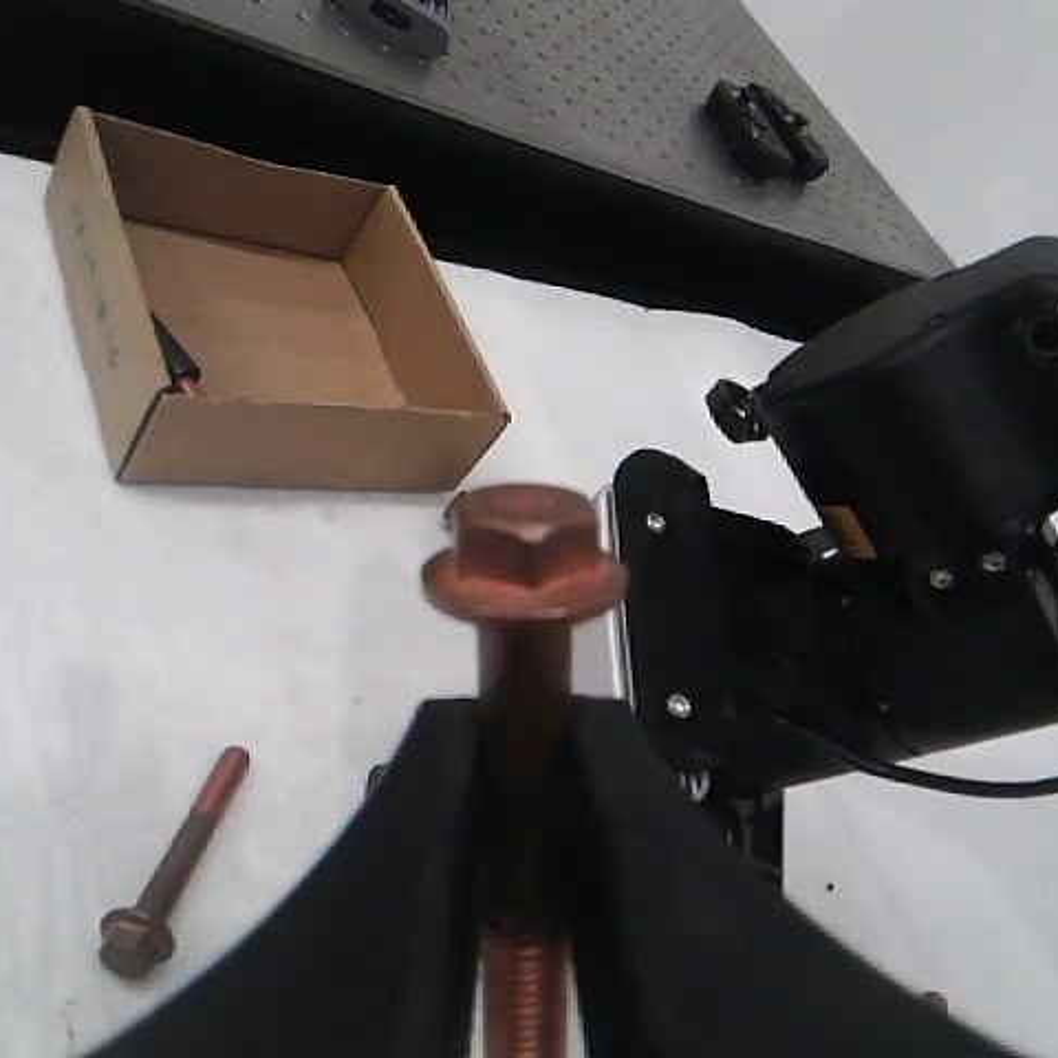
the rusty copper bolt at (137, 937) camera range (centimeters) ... 28
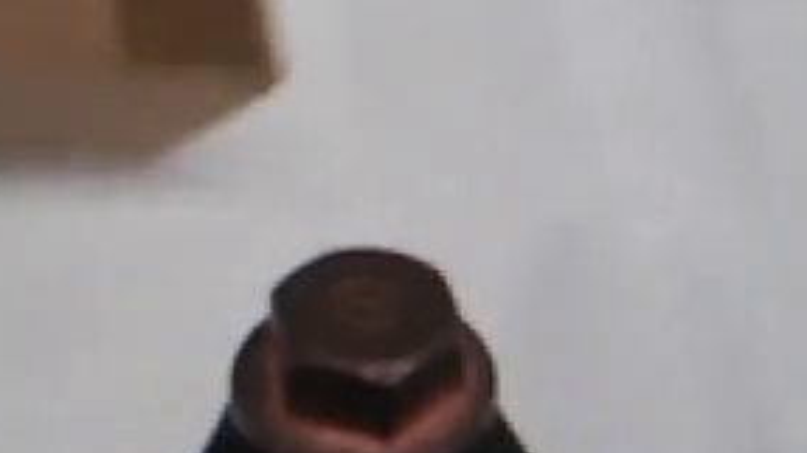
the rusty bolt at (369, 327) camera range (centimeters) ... 9
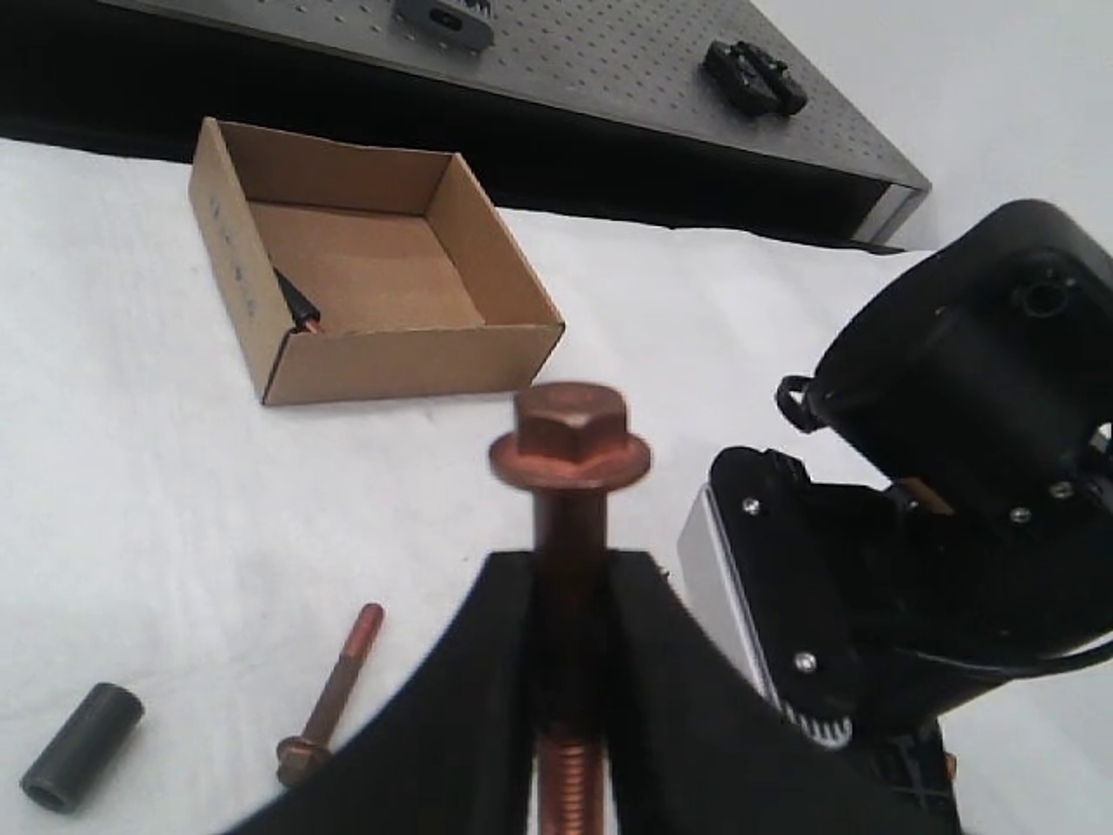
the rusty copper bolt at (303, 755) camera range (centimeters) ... 28
